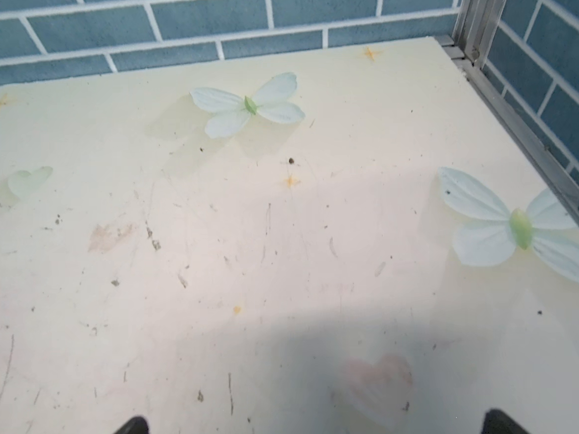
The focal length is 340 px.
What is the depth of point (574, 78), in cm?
29.6
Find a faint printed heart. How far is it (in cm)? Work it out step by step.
Position in the image: (380, 392)
Edges: (360, 412), (392, 353)
Size in pixels = sqrt((392 - 360)**2 + (412 - 353)**2) = 67 px
Real size ~ 3.2 cm
Distance from the camera = focal length * real size / size in pixels = 340 * 3.2 / 67 = 16.2 cm
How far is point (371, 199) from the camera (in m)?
0.24
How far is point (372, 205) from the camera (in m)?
0.24
